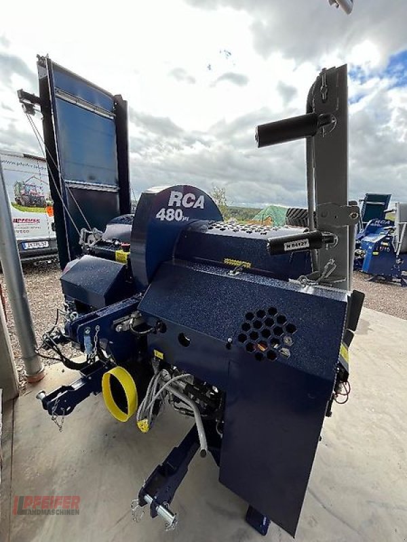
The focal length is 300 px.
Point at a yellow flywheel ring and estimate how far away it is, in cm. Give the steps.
Location: (127, 391)
Endpoints: (115, 367), (125, 421)
Apparent span = √((125 - 115)² + (421 - 367)²) = 55 px
Real span ≈ 25.7 cm
Distance = focal length × real span / apparent span = 300 × 25.7 / 55 = 140.2 cm
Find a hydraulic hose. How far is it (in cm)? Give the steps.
Location: (196, 416)
Endpoints: (171, 384), (207, 452)
Apparent span = √((207 - 171)² + (452 - 384)²) = 77 px
Real span ≈ 35.0 cm
Distance = focal length × real span / apparent span = 300 × 35.0 / 77 = 136.4 cm
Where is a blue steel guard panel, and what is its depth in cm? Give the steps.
Location: (255, 371)
Endpoints: (214, 267), (294, 532)
Apparent span = √((294 - 214)² + (532 - 267)²) = 277 px
Real span ≈ 103.4 cm
Distance = focal length × real span / apparent span = 300 × 103.4 / 277 = 112.0 cm
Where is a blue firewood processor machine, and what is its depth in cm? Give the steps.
Location: (202, 301)
Endpoints: (43, 57), (294, 534)
Apparent span = √((294 - 43)² + (534 - 57)²) = 539 px
Real span ≈ 235.8 cm
Distance = focal length × real span / apparent span = 300 × 235.8 / 539 = 131.2 cm
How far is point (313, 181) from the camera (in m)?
1.135
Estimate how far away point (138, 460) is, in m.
1.618
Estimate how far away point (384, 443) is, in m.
1.775
